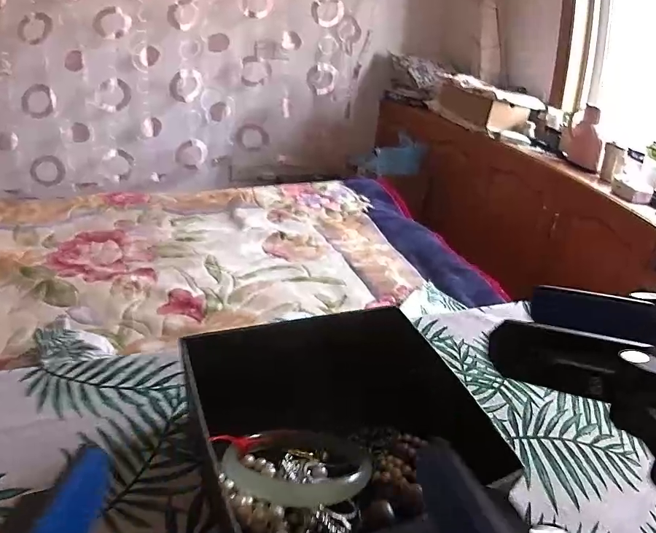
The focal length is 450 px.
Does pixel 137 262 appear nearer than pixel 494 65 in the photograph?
Yes

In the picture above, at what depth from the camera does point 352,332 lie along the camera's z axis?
0.822 ft

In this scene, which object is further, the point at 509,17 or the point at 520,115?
the point at 509,17

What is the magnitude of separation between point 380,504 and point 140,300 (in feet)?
2.37

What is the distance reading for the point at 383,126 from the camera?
2.17 meters

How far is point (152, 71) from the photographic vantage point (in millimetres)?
1665

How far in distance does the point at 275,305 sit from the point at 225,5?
4.863 feet

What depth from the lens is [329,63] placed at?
1945 millimetres

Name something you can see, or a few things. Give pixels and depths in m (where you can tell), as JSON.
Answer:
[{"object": "floral quilt", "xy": [149, 261], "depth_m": 0.934}, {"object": "open black box", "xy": [323, 370], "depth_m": 0.249}, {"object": "pale jade bangle", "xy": [338, 476]}, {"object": "cluttered wooden sill", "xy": [593, 195], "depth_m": 1.208}]

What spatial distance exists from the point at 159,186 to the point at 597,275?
1.78 metres

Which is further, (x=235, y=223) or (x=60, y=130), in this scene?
(x=60, y=130)

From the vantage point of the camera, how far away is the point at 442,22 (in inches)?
80.95

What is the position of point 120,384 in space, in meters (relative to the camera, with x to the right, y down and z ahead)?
(-0.128, 0.072, 0.249)

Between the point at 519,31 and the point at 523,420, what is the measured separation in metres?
2.08

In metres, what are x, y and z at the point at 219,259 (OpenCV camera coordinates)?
(-0.239, -0.018, 0.980)

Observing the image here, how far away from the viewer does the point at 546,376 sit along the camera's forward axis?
4.64 inches

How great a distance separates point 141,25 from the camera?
1.55 meters

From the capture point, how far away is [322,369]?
249 mm
